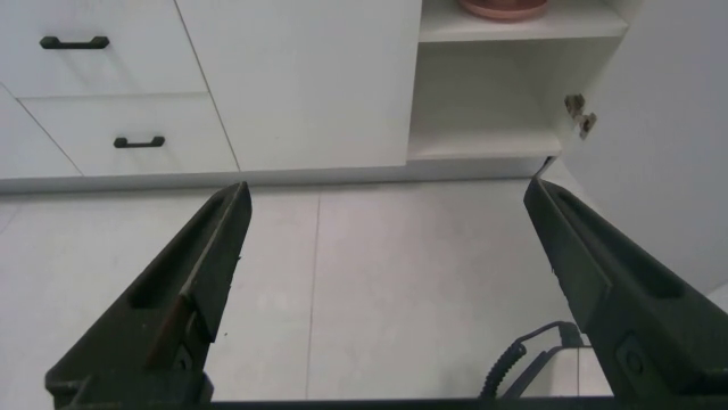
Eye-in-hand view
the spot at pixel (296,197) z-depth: 980 mm
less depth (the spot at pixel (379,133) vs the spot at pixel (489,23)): the spot at pixel (489,23)
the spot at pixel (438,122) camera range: 951 mm
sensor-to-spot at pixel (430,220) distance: 938 mm
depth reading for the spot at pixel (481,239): 904 mm
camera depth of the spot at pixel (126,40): 633 mm
